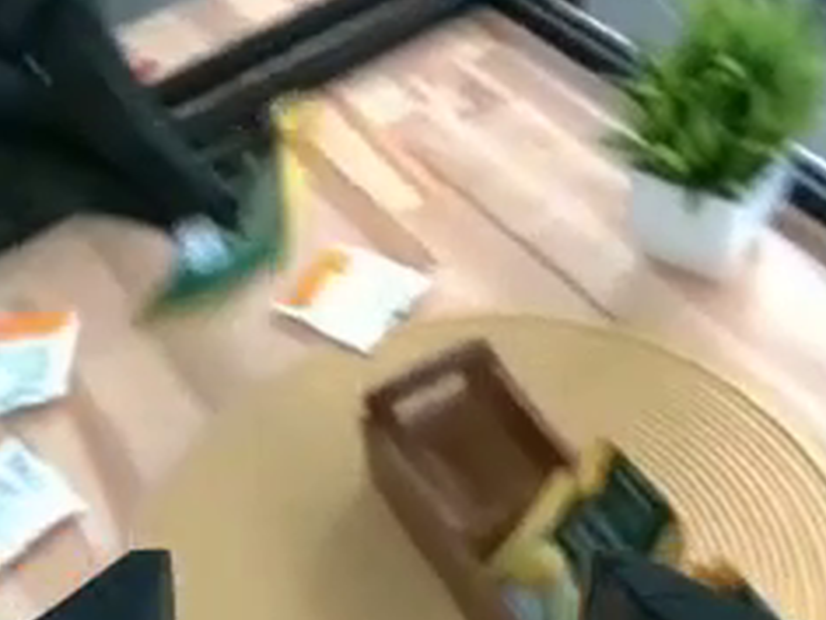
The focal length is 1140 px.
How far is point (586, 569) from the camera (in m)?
0.49
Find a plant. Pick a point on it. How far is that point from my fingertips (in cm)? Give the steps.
Where the fingertips would meet: pixel (402, 606), depth ≈ 10.9 cm
Plant: pixel (722, 92), depth ≈ 55.2 cm
Forward = object depth − fingertip depth = 55.2 − 10.9 = 44.3 cm
Right of the fingertips ≈ 19.9 cm
Down from the fingertips ≈ -17.3 cm
Distance = √(forward² + right² + down²) = √(44.3² + 19.9² + (-17.3)²) = 51.6 cm
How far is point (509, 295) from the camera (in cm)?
66.5
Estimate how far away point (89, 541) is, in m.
0.61
